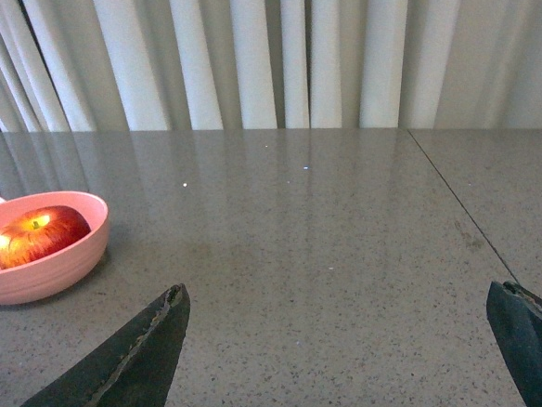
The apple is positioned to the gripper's left.
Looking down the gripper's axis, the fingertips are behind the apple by 18.6 centimeters.
